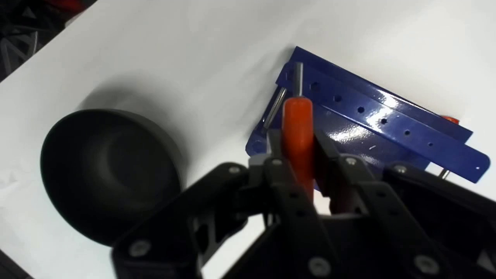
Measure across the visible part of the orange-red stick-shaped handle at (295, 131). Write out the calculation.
Physical span ≈ 1.7 cm
Edge pixels: (281, 131), (313, 131)
Span in the image = 313 − 281 = 32 px
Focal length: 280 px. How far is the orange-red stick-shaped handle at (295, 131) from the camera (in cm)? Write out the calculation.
Depth = focal length × physical span ÷ span in the image = 280 × 1.7 ÷ 32 = 14.9 cm
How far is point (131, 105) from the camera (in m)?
0.370
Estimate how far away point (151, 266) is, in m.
0.076
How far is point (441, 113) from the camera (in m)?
0.320
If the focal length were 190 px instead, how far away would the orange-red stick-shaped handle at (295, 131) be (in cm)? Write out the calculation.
Depth = focal length × physical span ÷ span in the image = 190 × 1.7 ÷ 32 = 10.1 cm
